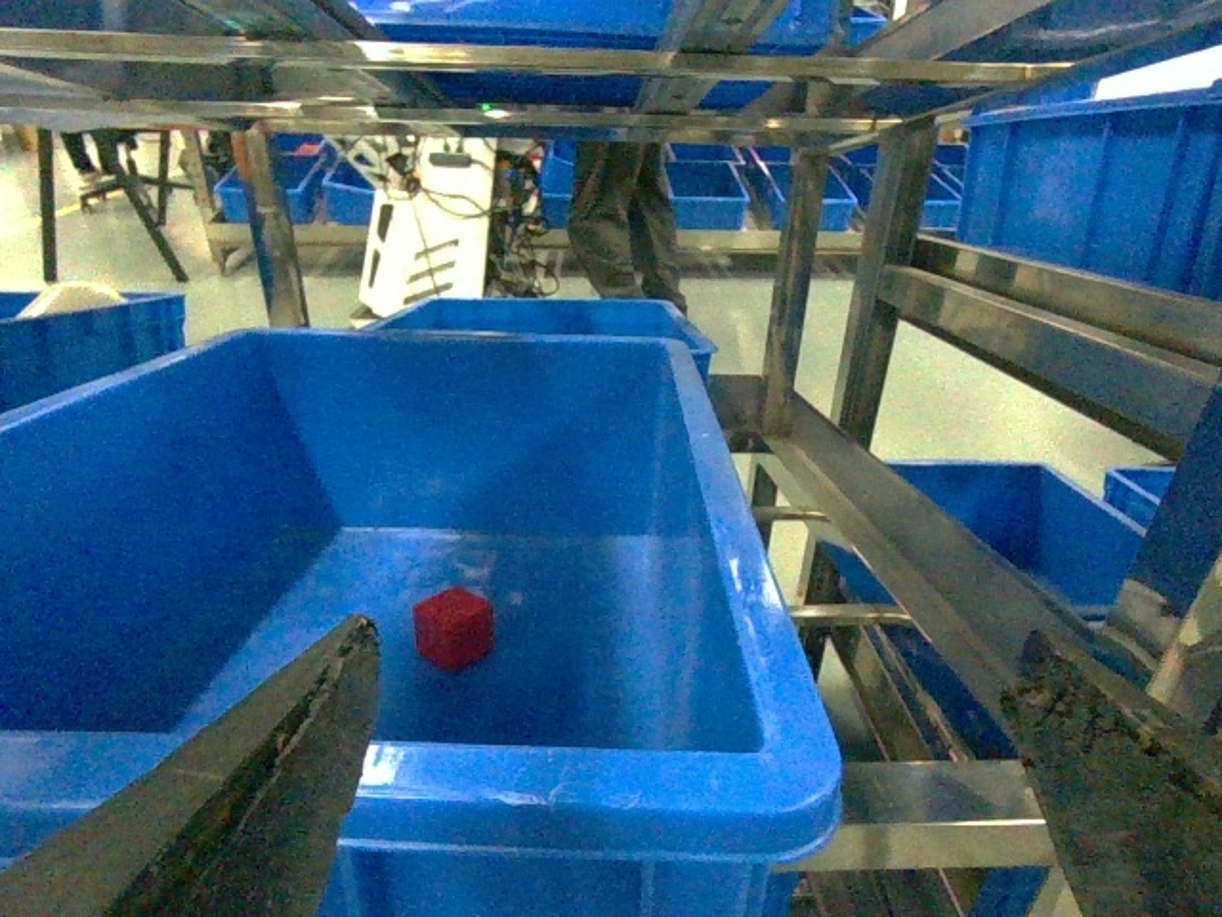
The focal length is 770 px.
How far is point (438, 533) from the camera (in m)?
0.65
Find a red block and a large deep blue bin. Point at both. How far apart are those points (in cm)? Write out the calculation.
Red block: at (451, 619), depth ≈ 46.6 cm
Large deep blue bin: at (52, 354), depth ≈ 78.0 cm
Gap across the image ≈ 52.9 cm
Depth gap = 78.0 − 46.6 = 31.4 cm
Distance = √(gap across the image² + depth gap²) = √(52.9² + 31.4²) = 61.5 cm
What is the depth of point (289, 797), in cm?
7.7
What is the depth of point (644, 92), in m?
0.60
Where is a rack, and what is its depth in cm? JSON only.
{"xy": [1131, 354], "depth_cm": 50.8}
